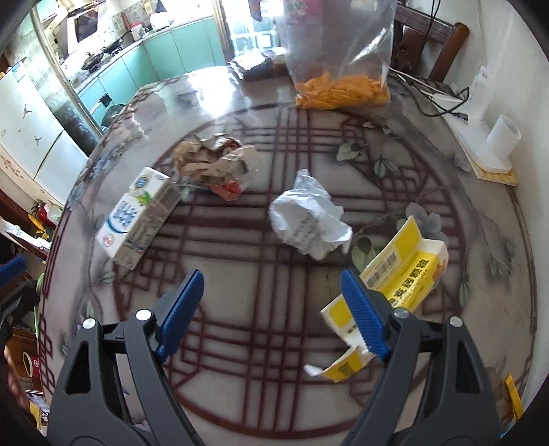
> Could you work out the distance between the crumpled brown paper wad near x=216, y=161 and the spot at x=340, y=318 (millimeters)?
Approximately 171 mm
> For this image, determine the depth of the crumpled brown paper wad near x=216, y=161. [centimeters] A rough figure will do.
Approximately 19 cm
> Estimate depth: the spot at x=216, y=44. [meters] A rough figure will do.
Approximately 1.71 m
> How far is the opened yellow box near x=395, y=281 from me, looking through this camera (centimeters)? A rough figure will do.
Approximately 14 cm
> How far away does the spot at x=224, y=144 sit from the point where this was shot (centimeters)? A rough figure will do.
Approximately 20 cm
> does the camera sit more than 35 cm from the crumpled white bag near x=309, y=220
No
